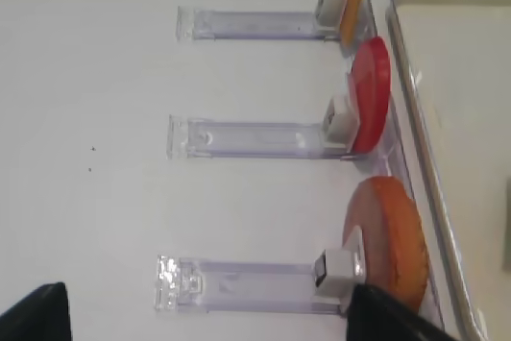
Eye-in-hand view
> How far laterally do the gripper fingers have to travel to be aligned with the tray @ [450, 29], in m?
The left-right offset of the tray @ [450, 29] with respect to the end effector is 0.236 m right.
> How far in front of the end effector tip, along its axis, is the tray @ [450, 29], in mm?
Looking down the gripper's axis, the fingertips are behind the tray @ [450, 29] by 373 mm.
